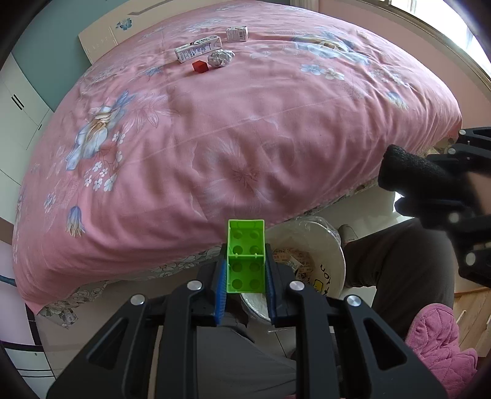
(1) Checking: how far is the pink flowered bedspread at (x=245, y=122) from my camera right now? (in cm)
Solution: 22.7 centimetres.
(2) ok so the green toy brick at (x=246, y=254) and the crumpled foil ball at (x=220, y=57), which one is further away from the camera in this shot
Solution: The crumpled foil ball.
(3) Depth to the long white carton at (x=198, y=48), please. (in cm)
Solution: 34.6 centimetres.
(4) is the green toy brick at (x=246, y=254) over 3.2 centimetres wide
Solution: No.
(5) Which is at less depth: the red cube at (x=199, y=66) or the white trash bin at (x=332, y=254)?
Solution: The red cube.
